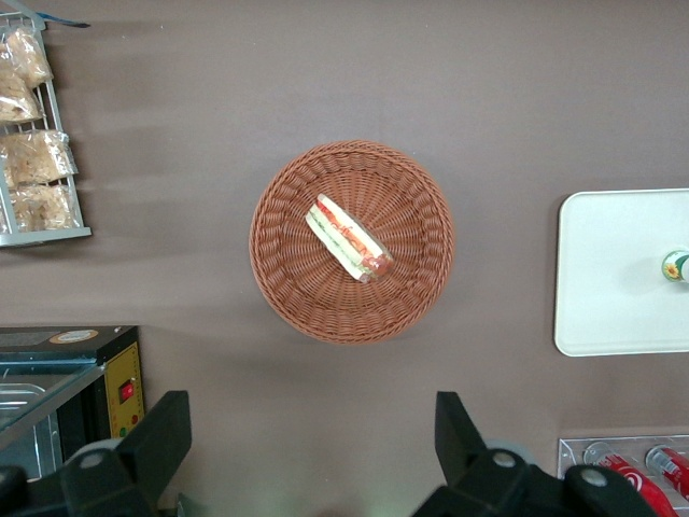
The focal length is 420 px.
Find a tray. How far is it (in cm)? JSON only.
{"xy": [618, 306], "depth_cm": 64.3}
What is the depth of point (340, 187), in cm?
59.6
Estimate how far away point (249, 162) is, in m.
0.60
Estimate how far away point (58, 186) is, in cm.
56.5
